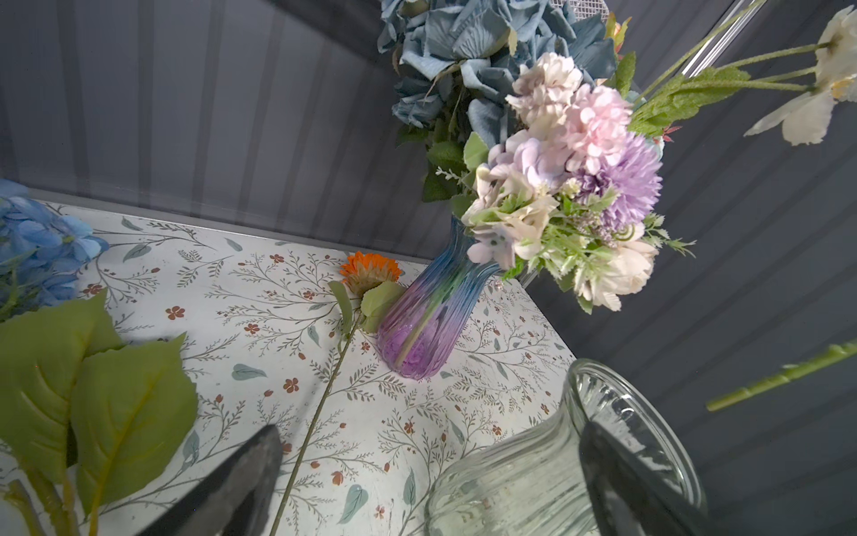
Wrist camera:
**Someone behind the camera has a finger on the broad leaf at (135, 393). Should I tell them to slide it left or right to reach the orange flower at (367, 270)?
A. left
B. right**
B.

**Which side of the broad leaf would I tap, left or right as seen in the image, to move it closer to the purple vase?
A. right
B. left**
B.

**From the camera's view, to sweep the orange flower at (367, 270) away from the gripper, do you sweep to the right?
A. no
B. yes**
A.

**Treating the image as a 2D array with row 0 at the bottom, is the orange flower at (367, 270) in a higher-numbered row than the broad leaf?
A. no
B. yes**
B.

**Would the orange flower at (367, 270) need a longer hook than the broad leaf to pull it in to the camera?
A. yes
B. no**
A.

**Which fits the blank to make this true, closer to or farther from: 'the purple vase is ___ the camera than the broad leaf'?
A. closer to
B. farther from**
B.

